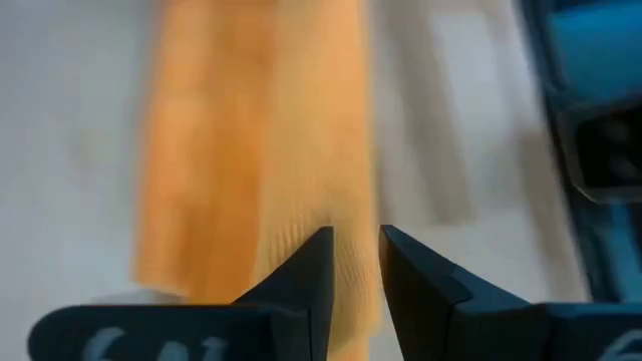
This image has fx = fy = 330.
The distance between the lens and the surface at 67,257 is 12.9 centimetres.
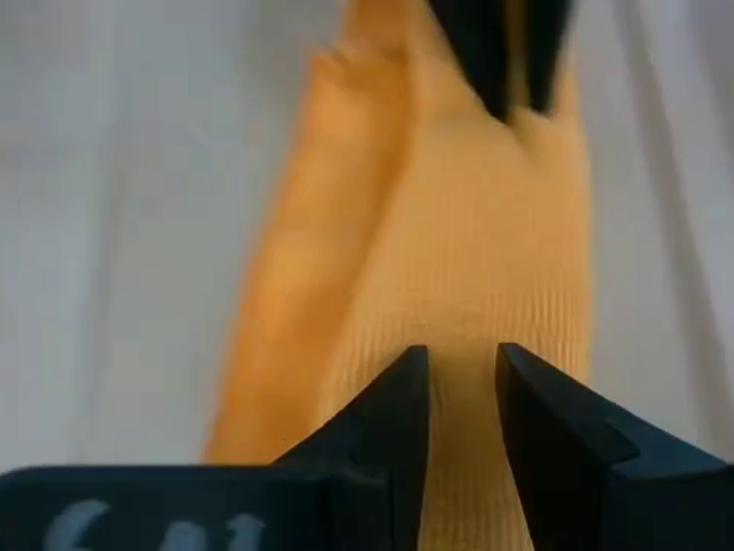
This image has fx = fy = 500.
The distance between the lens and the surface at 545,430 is 7.3 centimetres.
